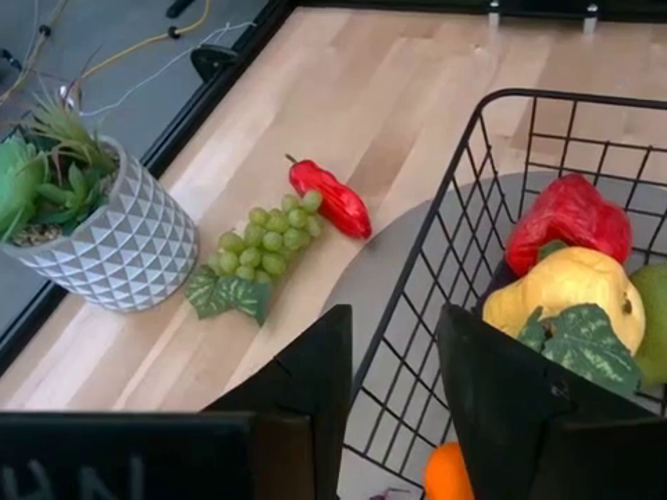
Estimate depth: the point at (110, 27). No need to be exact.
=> It's 298 cm away.
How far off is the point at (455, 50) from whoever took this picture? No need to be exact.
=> About 55 cm.
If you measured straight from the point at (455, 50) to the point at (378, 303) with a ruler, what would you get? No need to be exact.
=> Just about 35 cm.
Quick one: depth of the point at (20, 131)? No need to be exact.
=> The depth is 39 cm.
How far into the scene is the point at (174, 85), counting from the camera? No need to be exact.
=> Estimated at 239 cm.
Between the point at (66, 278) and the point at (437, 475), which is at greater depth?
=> My answer is the point at (66, 278).
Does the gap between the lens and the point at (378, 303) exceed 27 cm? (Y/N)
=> Y.
